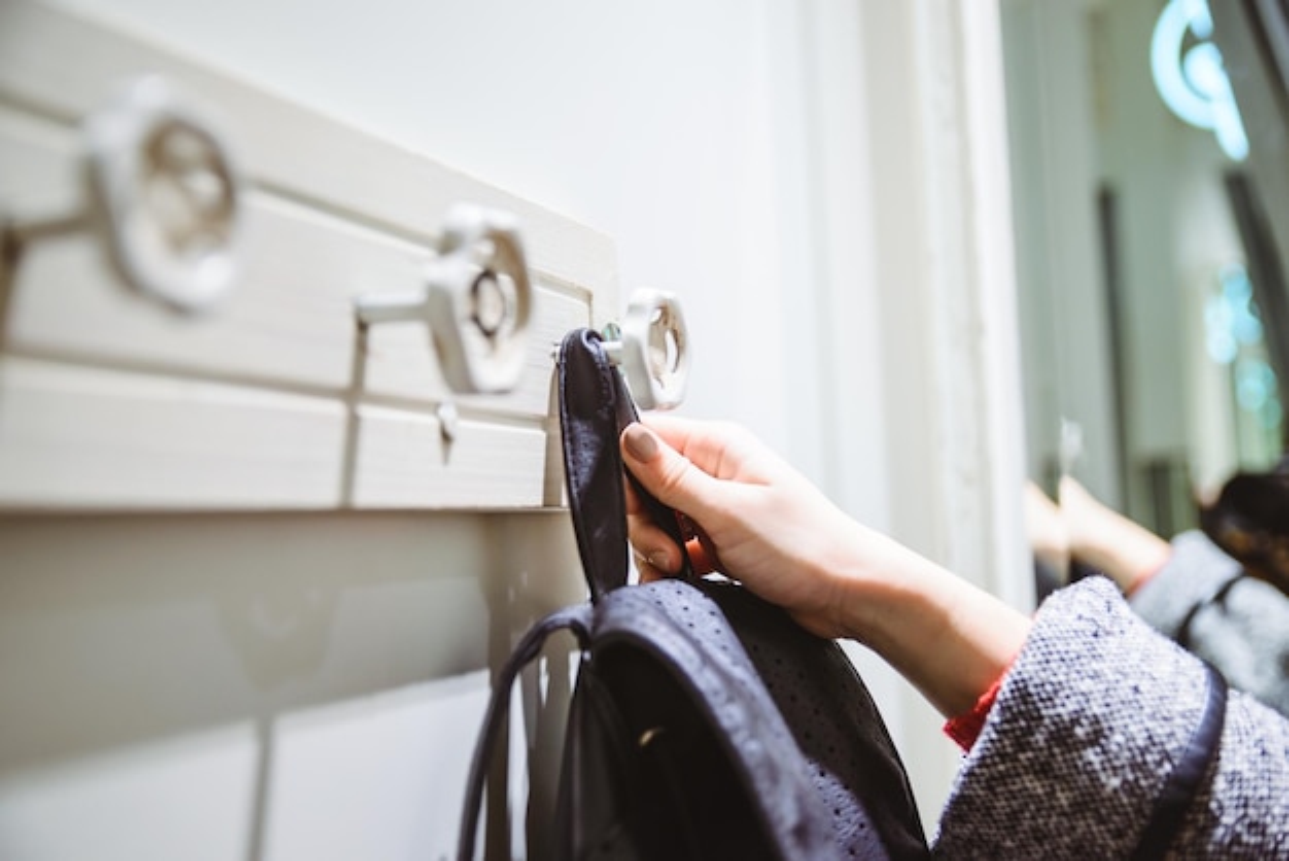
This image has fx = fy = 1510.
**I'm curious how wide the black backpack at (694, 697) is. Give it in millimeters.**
around 245 millimeters

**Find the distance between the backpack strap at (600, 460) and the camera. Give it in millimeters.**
around 712 millimeters

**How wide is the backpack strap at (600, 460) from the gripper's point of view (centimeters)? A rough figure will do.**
around 3 centimeters

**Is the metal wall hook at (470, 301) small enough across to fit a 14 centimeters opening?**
yes

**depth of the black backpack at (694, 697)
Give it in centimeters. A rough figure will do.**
around 63 centimeters

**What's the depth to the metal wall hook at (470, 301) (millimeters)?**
around 629 millimeters

